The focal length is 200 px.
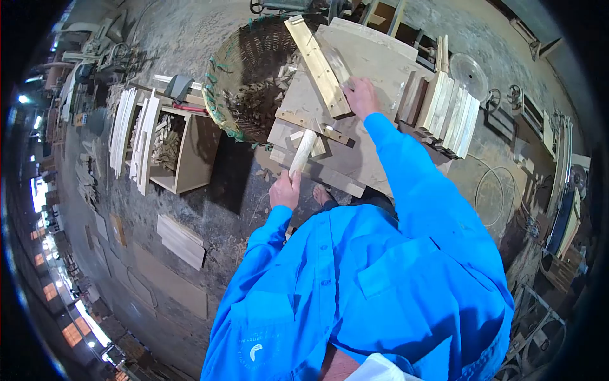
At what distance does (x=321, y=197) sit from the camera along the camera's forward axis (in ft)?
4.734

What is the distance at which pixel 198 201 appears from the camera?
165.9 centimetres

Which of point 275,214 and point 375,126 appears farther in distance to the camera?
point 275,214

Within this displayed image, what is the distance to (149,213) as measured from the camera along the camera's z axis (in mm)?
1838

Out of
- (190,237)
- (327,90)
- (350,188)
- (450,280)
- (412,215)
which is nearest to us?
(450,280)

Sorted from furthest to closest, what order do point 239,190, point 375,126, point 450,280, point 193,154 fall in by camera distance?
1. point 239,190
2. point 193,154
3. point 375,126
4. point 450,280

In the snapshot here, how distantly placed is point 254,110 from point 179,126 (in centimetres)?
68.5

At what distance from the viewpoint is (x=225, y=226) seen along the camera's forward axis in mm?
1665

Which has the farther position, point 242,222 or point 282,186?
point 242,222

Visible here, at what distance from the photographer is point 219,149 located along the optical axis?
4.754 feet

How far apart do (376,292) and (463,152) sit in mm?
549

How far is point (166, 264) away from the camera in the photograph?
6.436ft

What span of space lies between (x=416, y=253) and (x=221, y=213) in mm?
1684

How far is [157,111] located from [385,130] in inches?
55.33

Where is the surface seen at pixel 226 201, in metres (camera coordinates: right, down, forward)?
(-0.691, 0.080, 1.603)

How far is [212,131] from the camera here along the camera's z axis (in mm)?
1326

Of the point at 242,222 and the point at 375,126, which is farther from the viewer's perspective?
the point at 242,222

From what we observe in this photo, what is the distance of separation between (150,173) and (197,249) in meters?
0.945

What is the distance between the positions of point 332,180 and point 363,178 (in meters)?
0.099

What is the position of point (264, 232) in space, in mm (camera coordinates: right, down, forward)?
(-111, 108, 507)

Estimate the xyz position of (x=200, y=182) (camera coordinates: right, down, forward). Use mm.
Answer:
(-893, -81, 1495)

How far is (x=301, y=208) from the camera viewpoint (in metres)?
1.519

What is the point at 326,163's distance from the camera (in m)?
0.621
